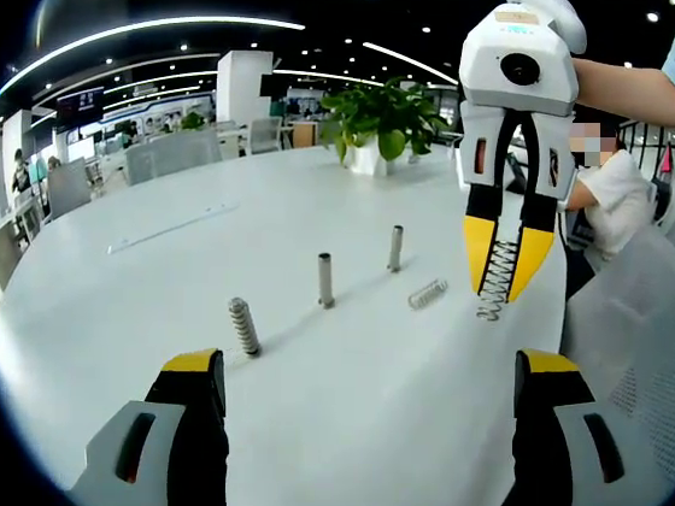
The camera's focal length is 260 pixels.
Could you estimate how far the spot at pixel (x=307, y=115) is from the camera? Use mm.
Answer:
5323mm.
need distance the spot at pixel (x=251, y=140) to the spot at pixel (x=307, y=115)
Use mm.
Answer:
3145mm.
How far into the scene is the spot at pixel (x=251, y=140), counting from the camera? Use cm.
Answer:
279.3cm.
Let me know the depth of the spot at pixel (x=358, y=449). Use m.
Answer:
0.130m.
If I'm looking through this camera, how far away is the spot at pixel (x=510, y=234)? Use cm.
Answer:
40.2cm.
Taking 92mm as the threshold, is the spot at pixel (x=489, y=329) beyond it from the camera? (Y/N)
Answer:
Y.
